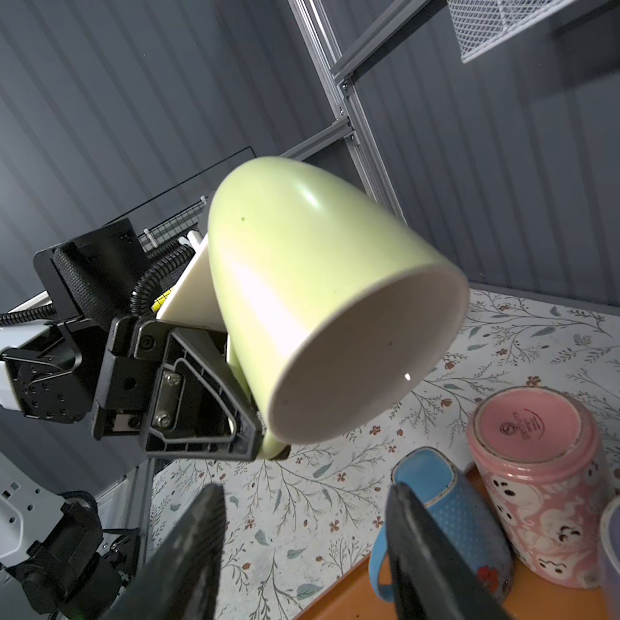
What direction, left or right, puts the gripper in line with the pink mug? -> right
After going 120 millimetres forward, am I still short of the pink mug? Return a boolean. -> false
